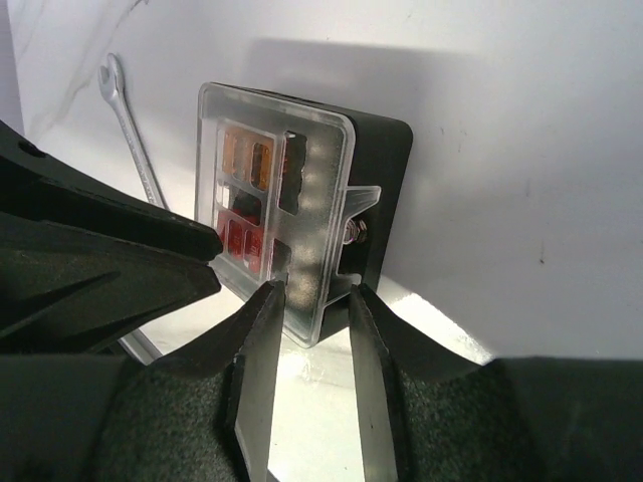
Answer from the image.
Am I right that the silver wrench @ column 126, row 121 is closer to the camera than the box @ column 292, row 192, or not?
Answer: Nope
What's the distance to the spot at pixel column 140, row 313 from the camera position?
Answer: 14.7 cm
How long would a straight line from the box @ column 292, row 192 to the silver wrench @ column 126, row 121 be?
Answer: 22.1 cm
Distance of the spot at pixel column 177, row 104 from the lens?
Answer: 25.1 cm
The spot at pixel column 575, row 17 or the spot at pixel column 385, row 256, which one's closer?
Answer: The spot at pixel column 575, row 17
